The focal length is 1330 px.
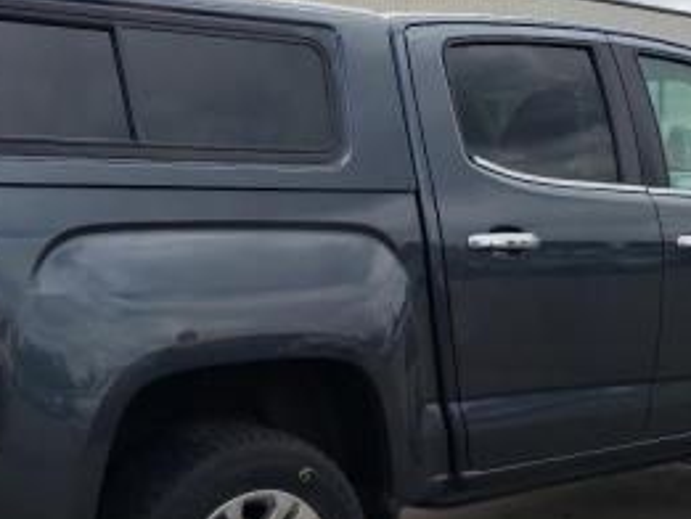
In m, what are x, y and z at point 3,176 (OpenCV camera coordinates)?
(-0.78, -0.19, 3.03)

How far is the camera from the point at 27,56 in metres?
3.22

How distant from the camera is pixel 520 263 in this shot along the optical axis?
13.5ft

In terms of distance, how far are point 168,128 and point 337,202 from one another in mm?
544

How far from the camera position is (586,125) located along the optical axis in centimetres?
456

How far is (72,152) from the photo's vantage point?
320cm

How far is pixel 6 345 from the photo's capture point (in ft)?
9.76

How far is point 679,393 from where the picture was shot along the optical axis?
4698mm

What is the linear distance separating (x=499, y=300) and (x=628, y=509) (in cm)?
227

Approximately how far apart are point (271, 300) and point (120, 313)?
47cm

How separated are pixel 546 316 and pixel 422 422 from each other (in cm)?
59

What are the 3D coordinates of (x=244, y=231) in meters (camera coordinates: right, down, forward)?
(-0.26, -0.07, 3.47)

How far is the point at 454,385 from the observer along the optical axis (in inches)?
157

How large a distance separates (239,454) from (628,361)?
165cm

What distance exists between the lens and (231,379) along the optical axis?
11.8ft

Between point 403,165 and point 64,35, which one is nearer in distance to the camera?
point 64,35

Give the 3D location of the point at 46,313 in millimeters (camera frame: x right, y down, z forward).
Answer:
(-690, 125, 3029)

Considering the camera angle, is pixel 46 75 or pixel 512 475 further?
pixel 512 475

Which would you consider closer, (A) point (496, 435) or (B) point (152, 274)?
(B) point (152, 274)

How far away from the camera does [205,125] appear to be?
3526mm

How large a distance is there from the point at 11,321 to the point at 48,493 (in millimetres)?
421
